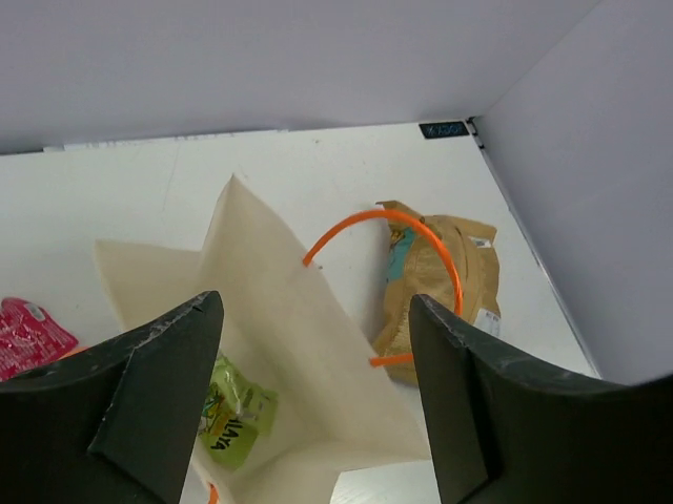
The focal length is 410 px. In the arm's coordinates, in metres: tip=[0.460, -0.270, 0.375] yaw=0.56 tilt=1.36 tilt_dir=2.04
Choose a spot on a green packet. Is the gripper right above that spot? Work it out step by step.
Green packet: at (233, 412)
Spot straight below the gripper: (204, 406)
Error right in the picture ≈ 0.027 m
Error up in the picture ≈ -0.008 m
Picture right, in the arm's axes = (cos(yaw), sin(yaw)) = (cos(0.56), sin(0.56)) = (0.847, 0.531)
Picture up, in the arm's axes = (-sin(yaw), cos(yaw)) = (-0.531, 0.847)
Move = error right * picture right + error up * picture up = 0.027 * (0.847, 0.531) + (-0.008) * (-0.531, 0.847) = (0.027, 0.008) m
New position = tip + move = (0.460, -0.270) + (0.027, 0.008) = (0.487, -0.262) m
Length of the move = sqrt(0.027^2 + 0.008^2) = 0.028 m
Lined up (within 0.02 m)? 0.028 >= 0.02, so no
